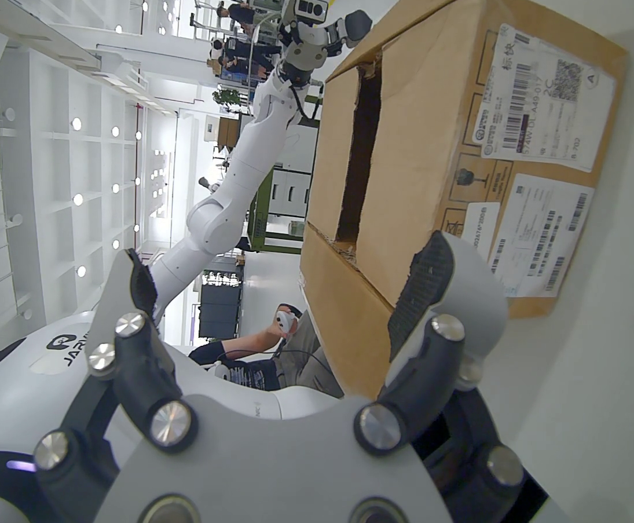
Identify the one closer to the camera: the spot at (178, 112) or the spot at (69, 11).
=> The spot at (69, 11)
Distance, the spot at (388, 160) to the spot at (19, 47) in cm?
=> 624.3 cm
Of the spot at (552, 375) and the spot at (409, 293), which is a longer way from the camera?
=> The spot at (552, 375)
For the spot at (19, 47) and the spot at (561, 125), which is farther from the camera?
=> The spot at (19, 47)
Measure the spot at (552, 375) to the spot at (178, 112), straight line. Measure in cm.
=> 805.0 cm
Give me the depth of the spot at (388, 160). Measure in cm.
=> 25.6 cm
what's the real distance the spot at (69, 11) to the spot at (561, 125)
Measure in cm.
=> 678.0 cm
